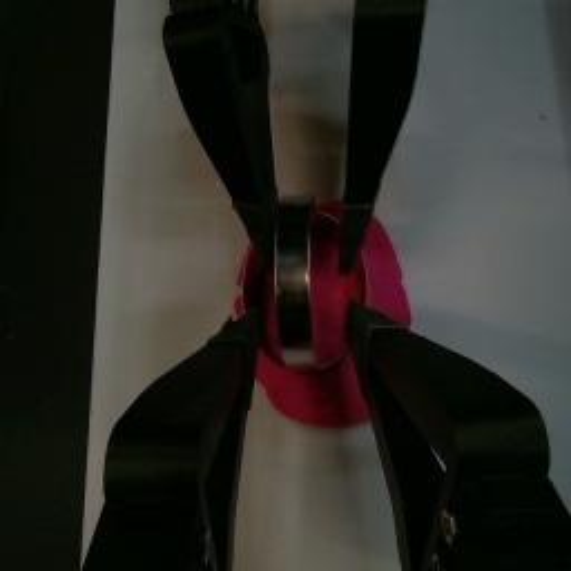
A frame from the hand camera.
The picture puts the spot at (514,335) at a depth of 7 inches.
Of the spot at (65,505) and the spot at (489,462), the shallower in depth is the spot at (489,462).
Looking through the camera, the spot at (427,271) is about 7 inches away.
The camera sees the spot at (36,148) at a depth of 8 inches.
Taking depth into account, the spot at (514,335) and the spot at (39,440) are 10 inches apart.
